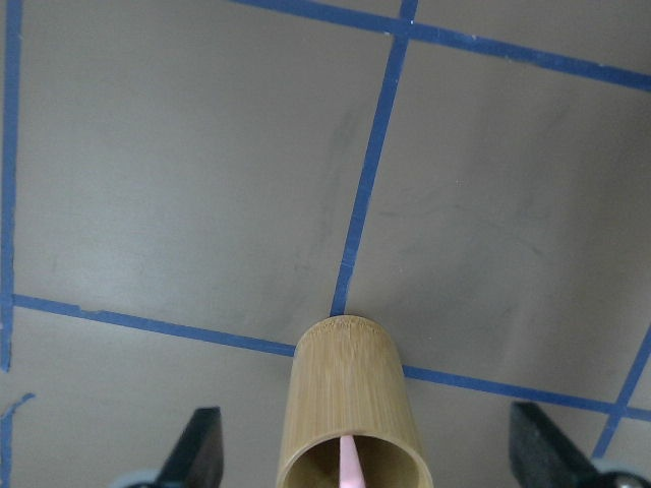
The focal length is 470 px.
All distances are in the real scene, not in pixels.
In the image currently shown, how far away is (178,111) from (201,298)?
13.3cm

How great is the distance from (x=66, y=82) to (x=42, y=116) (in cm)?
2.9

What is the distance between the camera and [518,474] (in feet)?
0.459

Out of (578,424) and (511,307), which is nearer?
(511,307)

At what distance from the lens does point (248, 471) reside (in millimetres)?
396

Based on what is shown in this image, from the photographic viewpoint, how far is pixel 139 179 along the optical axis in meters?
0.324

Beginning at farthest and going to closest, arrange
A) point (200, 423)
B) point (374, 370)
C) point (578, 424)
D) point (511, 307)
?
point (578, 424) → point (511, 307) → point (374, 370) → point (200, 423)

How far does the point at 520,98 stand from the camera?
30.6 cm

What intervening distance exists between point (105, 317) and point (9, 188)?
11.2 centimetres

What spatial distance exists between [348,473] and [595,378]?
0.239 metres

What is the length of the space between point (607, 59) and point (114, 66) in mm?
314

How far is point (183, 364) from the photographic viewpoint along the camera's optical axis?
36.6cm

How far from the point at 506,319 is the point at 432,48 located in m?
0.199

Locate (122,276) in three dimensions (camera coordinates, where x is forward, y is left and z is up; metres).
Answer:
(0.345, 0.149, -0.023)

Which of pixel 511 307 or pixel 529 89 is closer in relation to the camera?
pixel 529 89

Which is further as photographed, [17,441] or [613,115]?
[17,441]

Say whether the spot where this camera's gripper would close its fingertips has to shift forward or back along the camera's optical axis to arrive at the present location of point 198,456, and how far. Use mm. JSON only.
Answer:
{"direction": "back", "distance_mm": 40}

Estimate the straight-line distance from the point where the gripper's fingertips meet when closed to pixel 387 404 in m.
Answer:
0.103

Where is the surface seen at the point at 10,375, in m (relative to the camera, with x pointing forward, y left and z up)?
(0.371, 0.250, -0.104)

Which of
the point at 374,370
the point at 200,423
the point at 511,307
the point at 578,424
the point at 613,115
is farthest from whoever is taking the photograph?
the point at 578,424

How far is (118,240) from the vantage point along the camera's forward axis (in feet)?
1.105

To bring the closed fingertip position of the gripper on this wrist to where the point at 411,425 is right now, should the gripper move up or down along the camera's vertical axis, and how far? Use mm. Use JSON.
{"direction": "down", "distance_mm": 41}

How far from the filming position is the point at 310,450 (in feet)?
1.019

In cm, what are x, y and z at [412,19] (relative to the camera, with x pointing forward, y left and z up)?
(29.3, -5.3, 13.9)

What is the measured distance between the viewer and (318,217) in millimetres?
330

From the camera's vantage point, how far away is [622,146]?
1.029 ft

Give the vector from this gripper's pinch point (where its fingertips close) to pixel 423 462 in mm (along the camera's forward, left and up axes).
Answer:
(76, -36, -52)
